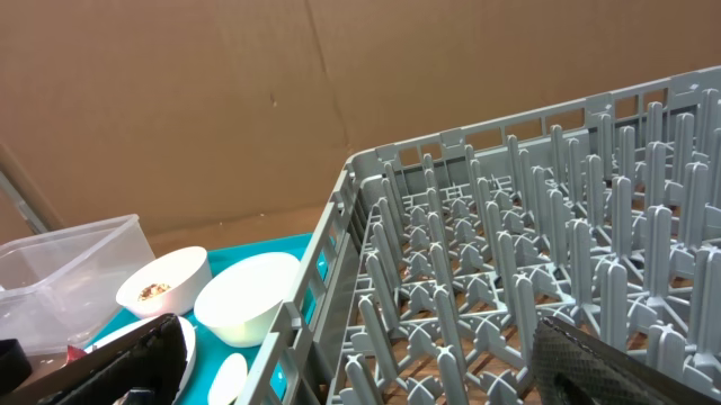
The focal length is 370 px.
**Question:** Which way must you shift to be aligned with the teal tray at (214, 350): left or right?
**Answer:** left

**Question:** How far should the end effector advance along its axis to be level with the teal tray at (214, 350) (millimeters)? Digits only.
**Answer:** 214

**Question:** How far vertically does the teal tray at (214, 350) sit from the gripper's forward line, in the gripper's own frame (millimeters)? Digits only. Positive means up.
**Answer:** -235

